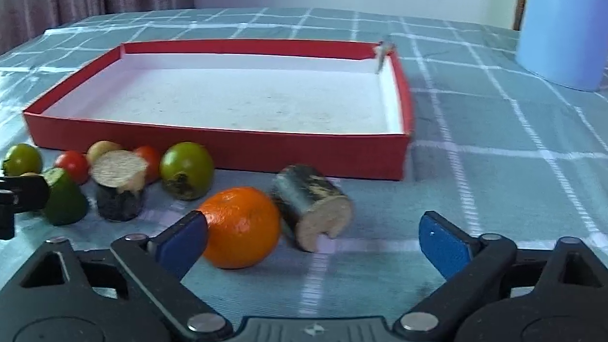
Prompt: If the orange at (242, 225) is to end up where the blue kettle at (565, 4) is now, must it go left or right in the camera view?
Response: Right

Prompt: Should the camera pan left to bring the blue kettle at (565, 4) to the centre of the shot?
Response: No

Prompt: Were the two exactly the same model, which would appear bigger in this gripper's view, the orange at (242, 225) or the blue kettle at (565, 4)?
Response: The orange

